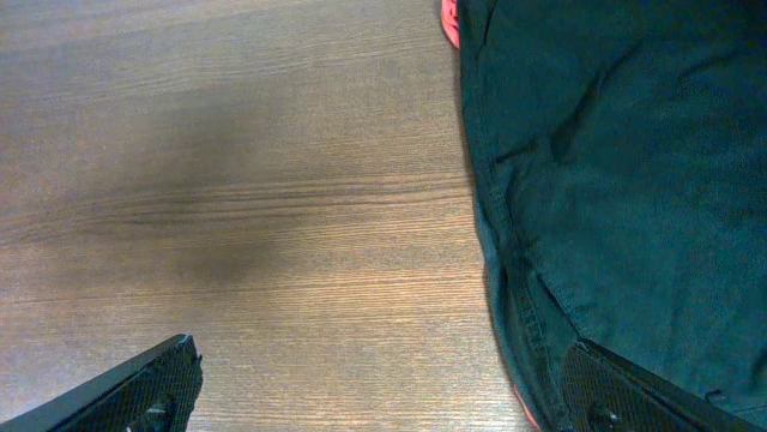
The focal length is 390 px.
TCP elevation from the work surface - 8.9 inches.
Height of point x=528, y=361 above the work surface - 1.0 inches.
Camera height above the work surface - 12.9 inches.
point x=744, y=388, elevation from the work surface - 0.8 inches.
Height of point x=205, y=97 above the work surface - 0.0 inches.
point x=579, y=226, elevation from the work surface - 1.9 inches.
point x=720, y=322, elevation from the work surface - 0.9 inches.
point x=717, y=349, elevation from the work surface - 0.9 inches.
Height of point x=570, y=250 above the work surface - 1.9 inches.
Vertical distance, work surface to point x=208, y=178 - 0.0 inches.
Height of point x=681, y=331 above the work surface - 1.1 inches.
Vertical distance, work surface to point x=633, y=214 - 1.7 inches.
